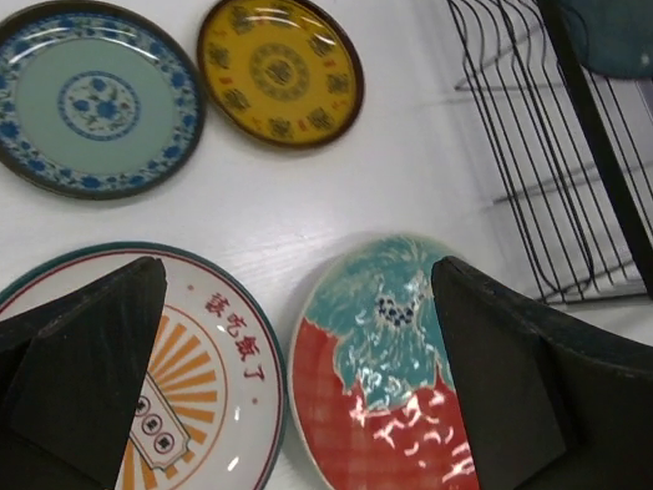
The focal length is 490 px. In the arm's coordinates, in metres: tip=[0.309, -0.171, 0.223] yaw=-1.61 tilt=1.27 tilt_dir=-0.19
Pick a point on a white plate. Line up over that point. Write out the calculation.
White plate: pixel (207, 427)
Going straight down, the gripper lands at: (178, 332)
Offset right in the picture ≈ 0.024 m
Offset up in the picture ≈ -0.060 m
Picture right, in the arm's axes = (cos(yaw), sin(yaw)) = (cos(-1.61), sin(-1.61)) = (-0.039, -0.999)
Picture up, in the arm's axes = (-sin(yaw), cos(yaw)) = (0.999, -0.039)
Move = offset right × picture right + offset up × picture up = 0.024 × (-0.039, -0.999) + (-0.060) × (0.999, -0.039) = (-0.061, -0.022) m
New position = tip + move = (0.309, -0.171) + (-0.061, -0.022) = (0.248, -0.193) m
Length of the move = √((-0.061)² + (-0.022)²) = 0.065 m
Lined up to begin with (within 0.02 m)? 0.065 ≥ 0.02, so no
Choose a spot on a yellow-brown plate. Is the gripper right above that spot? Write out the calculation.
Yellow-brown plate: pixel (279, 62)
Going straight down, the gripper lands at: (178, 332)
Offset right in the picture ≈ 0.064 m
Offset up in the picture ≈ 0.228 m
Picture right, in the arm's axes = (cos(yaw), sin(yaw)) = (cos(-1.61), sin(-1.61)) = (-0.039, -0.999)
Picture up, in the arm's axes = (-sin(yaw), cos(yaw)) = (0.999, -0.039)
Move = offset right × picture right + offset up × picture up = 0.064 × (-0.039, -0.999) + 0.228 × (0.999, -0.039) = (0.225, -0.073) m
New position = tip + move = (0.309, -0.171) + (0.225, -0.073) = (0.534, -0.244) m
Length of the move = √(0.225² + (-0.073)²) = 0.237 m
Lined up (within 0.02 m)? 0.237 ≥ 0.02, so no
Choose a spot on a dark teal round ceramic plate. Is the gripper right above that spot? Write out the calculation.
Dark teal round ceramic plate: pixel (85, 96)
Going straight down, the gripper lands at: (178, 332)
Offset right in the picture ≈ -0.079 m
Offset up in the picture ≈ 0.158 m
Picture right, in the arm's axes = (cos(yaw), sin(yaw)) = (cos(-1.61), sin(-1.61)) = (-0.039, -0.999)
Picture up, in the arm's axes = (-sin(yaw), cos(yaw)) = (0.999, -0.039)
Move = offset right × picture right + offset up × picture up = -0.079 × (-0.039, -0.999) + 0.158 × (0.999, -0.039) = (0.161, 0.073) m
New position = tip + move = (0.309, -0.171) + (0.161, 0.073) = (0.470, -0.098) m
Length of the move = √(0.161² + 0.073²) = 0.177 m
Lined up (within 0.02 m)? 0.177 ≥ 0.02, so no
